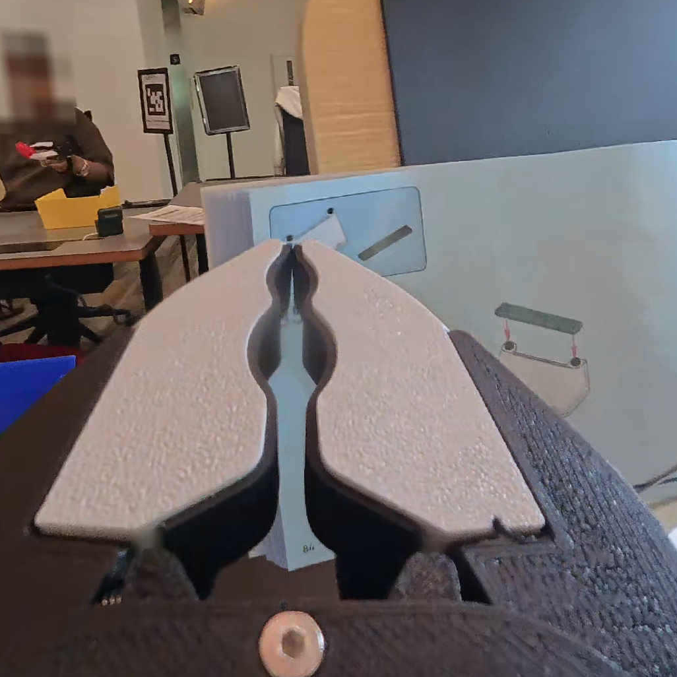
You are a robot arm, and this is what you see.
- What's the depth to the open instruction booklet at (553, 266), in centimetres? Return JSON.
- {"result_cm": 18.9}
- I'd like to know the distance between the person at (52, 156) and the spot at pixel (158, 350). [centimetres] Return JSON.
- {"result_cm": 225.2}
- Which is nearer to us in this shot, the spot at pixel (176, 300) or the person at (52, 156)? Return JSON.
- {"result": "spot at pixel (176, 300)"}
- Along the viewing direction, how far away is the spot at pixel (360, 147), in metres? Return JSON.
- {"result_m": 0.178}
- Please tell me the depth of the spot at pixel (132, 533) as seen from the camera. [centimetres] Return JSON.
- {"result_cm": 6.4}
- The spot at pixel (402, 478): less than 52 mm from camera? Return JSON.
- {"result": false}
